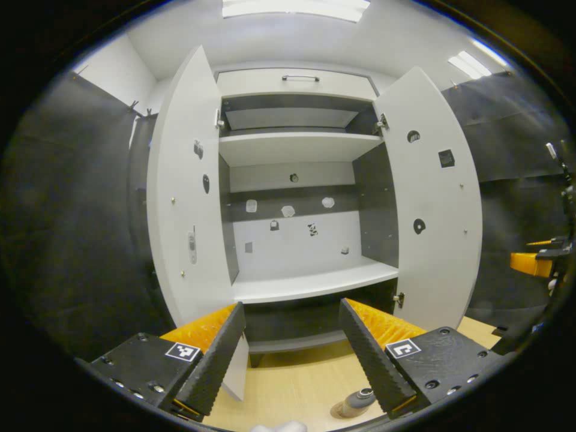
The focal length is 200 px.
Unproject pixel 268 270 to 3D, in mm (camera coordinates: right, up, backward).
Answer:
(-70, -221, -651)

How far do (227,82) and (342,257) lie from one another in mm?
800

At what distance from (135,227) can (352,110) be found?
3.629 feet

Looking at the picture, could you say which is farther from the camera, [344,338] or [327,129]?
[327,129]

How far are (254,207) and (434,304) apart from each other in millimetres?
650

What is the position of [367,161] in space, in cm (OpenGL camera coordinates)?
(27.6, 21.6, -60.4)

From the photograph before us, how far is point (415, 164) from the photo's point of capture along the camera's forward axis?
363 mm

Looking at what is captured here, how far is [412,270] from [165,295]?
51.6cm

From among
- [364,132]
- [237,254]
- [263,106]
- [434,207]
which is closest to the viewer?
[434,207]

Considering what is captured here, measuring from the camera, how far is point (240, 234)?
66.9 centimetres

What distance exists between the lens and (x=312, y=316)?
589 mm

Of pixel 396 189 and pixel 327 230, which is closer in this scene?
pixel 396 189

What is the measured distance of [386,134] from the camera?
44.9cm

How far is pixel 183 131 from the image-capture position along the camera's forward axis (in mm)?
212

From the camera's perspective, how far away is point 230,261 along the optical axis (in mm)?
527

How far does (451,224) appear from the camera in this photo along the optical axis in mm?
275

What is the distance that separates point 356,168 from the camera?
0.69m

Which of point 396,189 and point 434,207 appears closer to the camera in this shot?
point 434,207

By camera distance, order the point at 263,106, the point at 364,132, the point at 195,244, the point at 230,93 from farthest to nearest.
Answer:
the point at 364,132, the point at 263,106, the point at 230,93, the point at 195,244

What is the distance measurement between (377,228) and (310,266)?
0.921ft

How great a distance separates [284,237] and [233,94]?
1.828ft

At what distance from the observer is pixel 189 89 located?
0.654ft

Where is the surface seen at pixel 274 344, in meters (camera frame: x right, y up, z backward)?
(-0.041, -0.416, -0.431)
